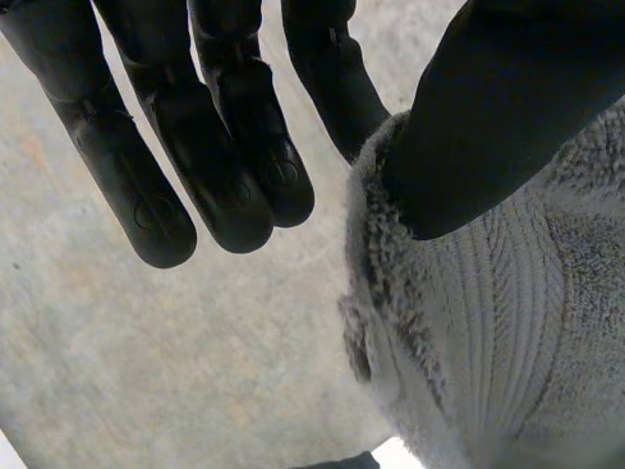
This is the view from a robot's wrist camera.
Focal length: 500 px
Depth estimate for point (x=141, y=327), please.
25.4 inches
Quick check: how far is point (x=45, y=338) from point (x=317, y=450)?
15.2 inches
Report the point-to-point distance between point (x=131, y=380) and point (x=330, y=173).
15.1 inches
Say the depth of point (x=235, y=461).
25.5 inches
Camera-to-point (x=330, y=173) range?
27.5 inches
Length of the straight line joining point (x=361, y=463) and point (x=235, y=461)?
6.8 inches
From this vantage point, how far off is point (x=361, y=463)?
23.2 inches
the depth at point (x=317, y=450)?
26.1 inches
